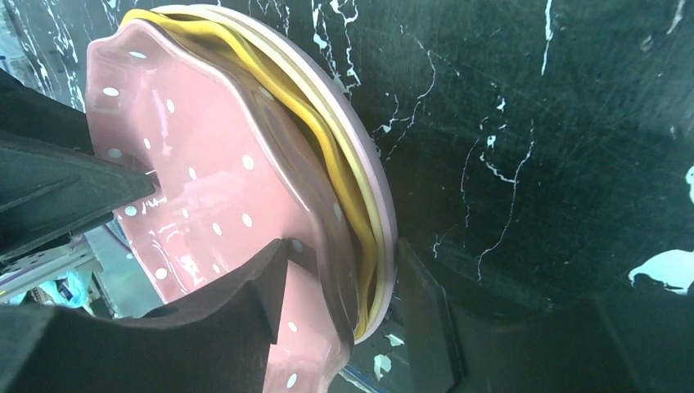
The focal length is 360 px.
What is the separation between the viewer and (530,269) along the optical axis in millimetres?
142

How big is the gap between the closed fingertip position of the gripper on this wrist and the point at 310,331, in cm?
4.3

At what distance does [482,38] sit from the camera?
11.6 centimetres

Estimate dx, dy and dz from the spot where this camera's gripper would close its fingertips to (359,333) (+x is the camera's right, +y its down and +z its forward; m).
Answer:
(0.007, 0.043, 0.015)

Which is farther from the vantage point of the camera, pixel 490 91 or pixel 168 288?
pixel 168 288

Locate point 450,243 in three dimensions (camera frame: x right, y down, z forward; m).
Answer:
(0.046, 0.020, 0.160)

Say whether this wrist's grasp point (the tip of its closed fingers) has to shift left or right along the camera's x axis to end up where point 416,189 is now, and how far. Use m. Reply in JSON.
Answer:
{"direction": "right", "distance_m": 0.033}

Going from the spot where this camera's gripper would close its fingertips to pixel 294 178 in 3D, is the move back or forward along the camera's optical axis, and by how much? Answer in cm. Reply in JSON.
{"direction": "back", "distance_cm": 3.2}

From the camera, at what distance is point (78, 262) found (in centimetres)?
68.6

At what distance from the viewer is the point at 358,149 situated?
127mm

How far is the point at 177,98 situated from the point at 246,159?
0.05 m

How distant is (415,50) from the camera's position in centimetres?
13.2

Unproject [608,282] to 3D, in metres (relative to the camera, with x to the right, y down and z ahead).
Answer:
(0.093, 0.029, 0.125)

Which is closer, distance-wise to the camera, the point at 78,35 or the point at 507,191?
the point at 507,191

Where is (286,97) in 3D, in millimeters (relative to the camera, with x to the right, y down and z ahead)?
(-21, -36, 125)

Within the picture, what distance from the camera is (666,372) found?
3.0 cm

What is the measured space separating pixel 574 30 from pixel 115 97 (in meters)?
0.20

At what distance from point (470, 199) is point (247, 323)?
98 millimetres

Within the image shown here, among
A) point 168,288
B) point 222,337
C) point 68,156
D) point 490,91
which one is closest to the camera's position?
point 222,337

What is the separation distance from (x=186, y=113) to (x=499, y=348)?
15.4 centimetres

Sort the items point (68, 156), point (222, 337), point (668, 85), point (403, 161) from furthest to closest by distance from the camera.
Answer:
1. point (68, 156)
2. point (403, 161)
3. point (668, 85)
4. point (222, 337)

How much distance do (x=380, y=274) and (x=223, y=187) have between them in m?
0.08

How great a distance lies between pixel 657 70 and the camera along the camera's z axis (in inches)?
3.71

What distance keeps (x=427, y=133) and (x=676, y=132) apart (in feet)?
0.25

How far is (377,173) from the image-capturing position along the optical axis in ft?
0.43

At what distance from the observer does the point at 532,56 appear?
110 mm

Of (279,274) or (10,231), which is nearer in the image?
(279,274)
